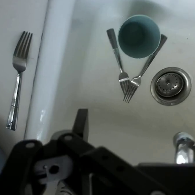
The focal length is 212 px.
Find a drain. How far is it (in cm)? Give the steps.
Position in the image: (170, 86)
Edges: (150, 86), (190, 86)
Span in pixels = 190 − 150 = 40 px
Actual span ≈ 11.6 cm
Depth = focal length × actual span / span in pixels = 212 × 11.6 / 40 = 61.5 cm
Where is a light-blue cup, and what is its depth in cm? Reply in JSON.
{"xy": [139, 36], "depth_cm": 53.5}
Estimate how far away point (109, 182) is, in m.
0.081
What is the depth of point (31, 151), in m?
0.103
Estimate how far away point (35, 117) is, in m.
0.431
